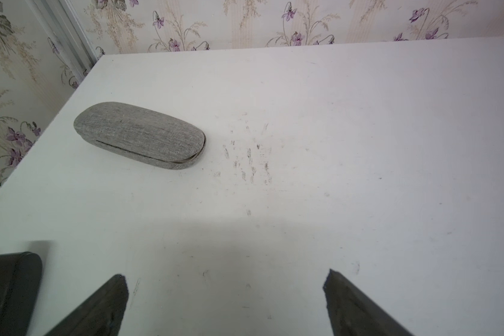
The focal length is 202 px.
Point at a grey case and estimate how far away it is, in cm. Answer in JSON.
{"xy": [139, 134], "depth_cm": 22.5}
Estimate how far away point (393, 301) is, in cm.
14.2
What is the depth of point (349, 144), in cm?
22.6
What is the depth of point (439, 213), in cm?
17.3
